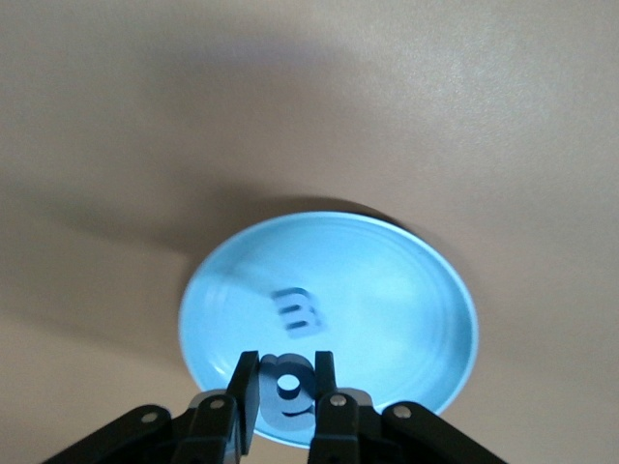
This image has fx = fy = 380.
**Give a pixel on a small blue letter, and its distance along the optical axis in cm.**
column 287, row 392, 14.5 cm

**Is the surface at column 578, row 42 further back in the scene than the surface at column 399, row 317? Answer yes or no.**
No.

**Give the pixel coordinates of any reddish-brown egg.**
No reddish-brown egg in view, so I can't say.

